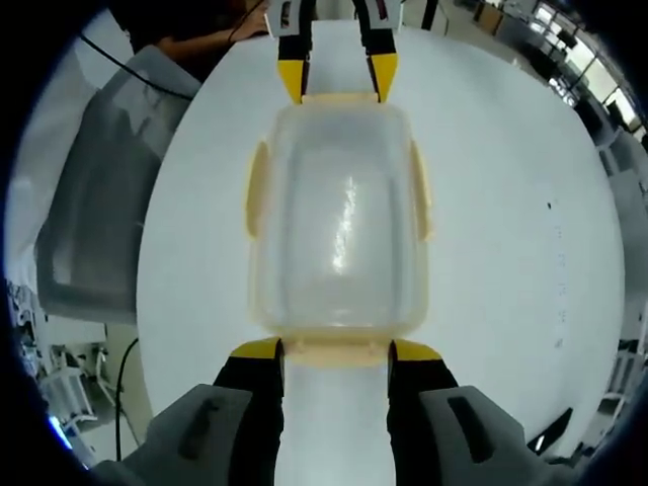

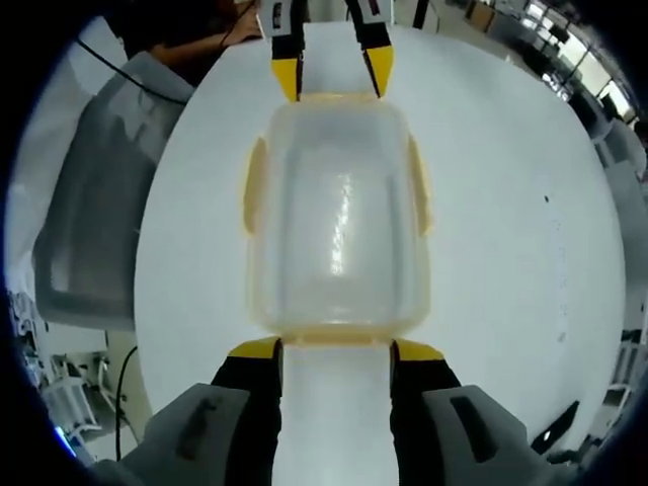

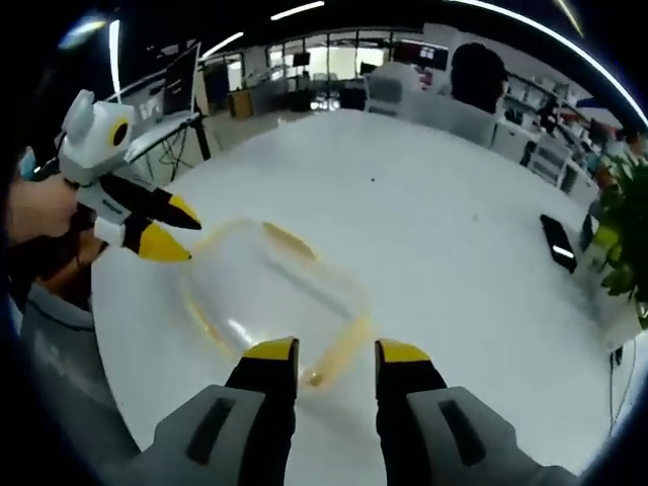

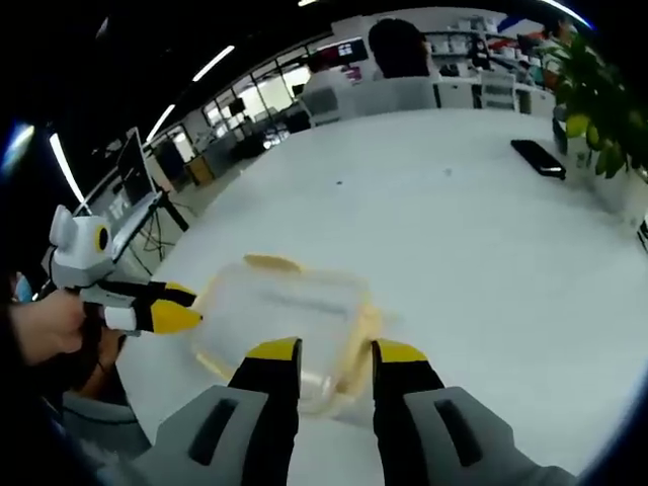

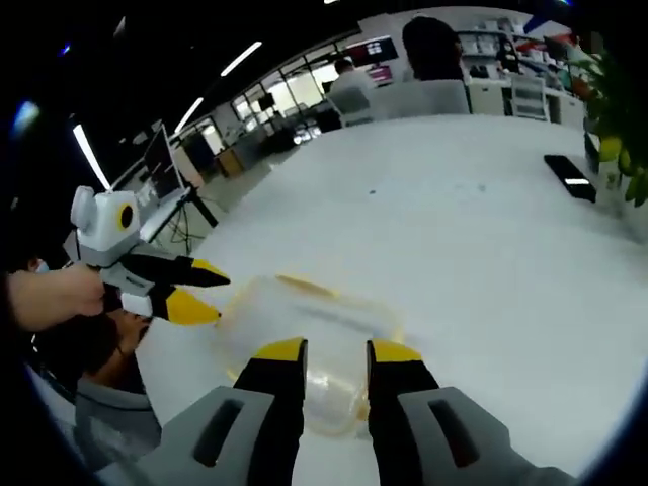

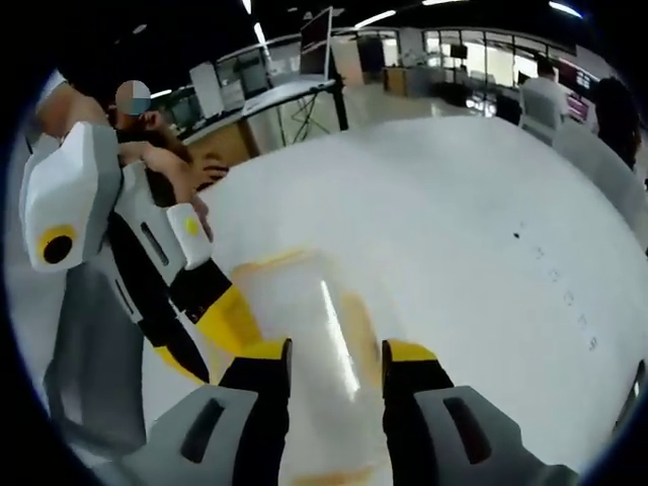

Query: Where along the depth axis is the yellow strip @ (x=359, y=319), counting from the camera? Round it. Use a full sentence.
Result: The yellow strip @ (x=359, y=319) has a depth from the camera of 20 cm.
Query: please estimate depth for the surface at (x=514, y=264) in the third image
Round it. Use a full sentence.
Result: The surface at (x=514, y=264) in the third image appears at a camera distance of 25 cm.
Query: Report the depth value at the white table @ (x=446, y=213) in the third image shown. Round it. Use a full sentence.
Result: Relative to the camera, the white table @ (x=446, y=213) in the third image shown sits at a depth of 33 cm.
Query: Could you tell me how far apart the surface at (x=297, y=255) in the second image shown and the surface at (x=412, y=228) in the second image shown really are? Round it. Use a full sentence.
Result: As the crow flies, the surface at (x=297, y=255) in the second image shown to the surface at (x=412, y=228) in the second image shown is 11 cm.
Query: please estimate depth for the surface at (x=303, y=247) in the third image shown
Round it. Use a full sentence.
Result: The camera's distance to the surface at (x=303, y=247) in the third image shown comes out to 28 cm.
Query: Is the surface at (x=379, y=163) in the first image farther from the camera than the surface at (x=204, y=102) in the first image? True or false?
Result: False
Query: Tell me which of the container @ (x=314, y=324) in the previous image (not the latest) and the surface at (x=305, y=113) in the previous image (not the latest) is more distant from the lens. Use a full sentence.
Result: Of the container @ (x=314, y=324) in the previous image (not the latest) and the surface at (x=305, y=113) in the previous image (not the latest), the one farther from the camera is the surface at (x=305, y=113) in the previous image (not the latest).
